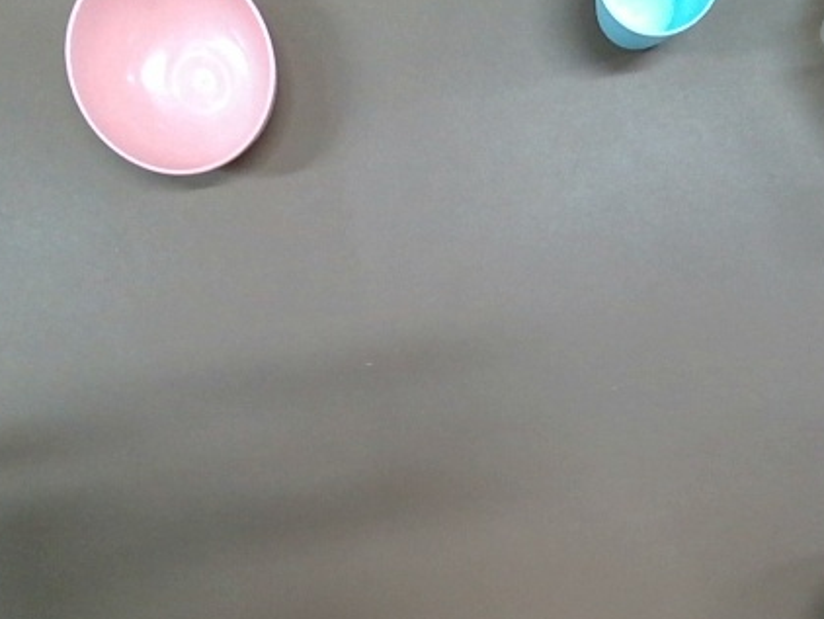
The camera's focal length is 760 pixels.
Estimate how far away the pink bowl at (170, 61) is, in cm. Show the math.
Actual size ≈ 13.4 cm
Edge pixels: (85, 122), (252, 3)
Size in the image = √((252 − 85)² + (122 − 3)²) = 205 px
Distance = focal length × actual size ÷ size in the image = 760 × 13.4 ÷ 205 = 49.7 cm
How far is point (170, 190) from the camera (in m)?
0.55
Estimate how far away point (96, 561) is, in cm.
61.5
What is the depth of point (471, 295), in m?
0.56
